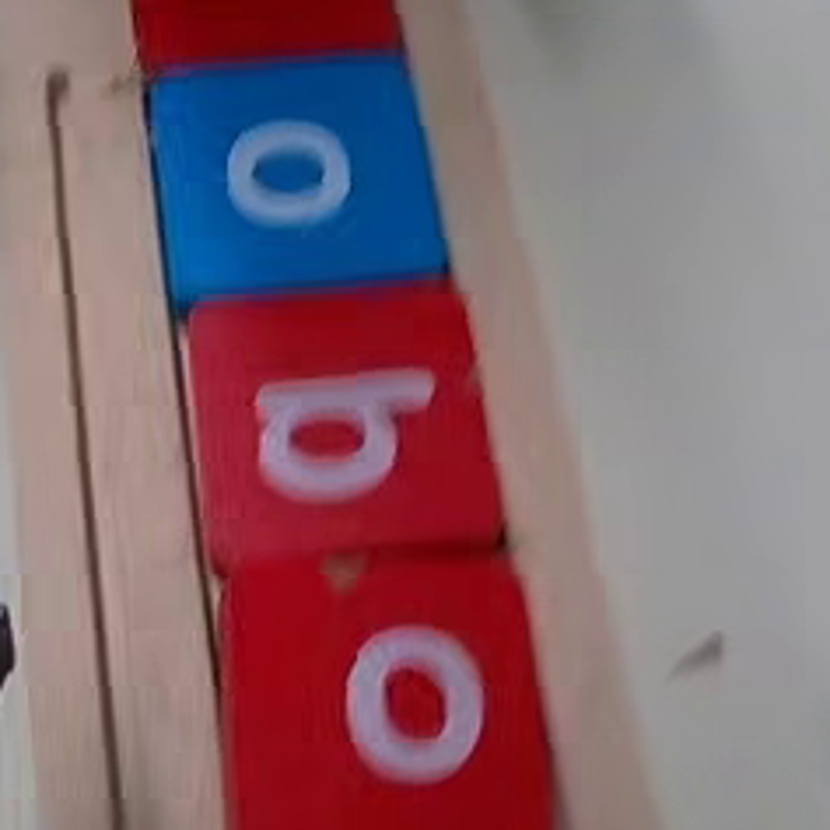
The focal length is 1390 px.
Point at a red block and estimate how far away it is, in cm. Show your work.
Position in the image: (383, 709)
Opposite edges: (225, 726), (540, 716)
Size in pixels = sqrt((540 - 225)^2 + (726 - 716)^2) = 315 px
Physical size: about 2.8 cm
Depth = focal length * physical size / size in pixels = 1390 * 2.8 / 315 = 12.4 cm
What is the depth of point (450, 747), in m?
0.12
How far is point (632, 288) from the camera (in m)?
0.15
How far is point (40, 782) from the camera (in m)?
0.13
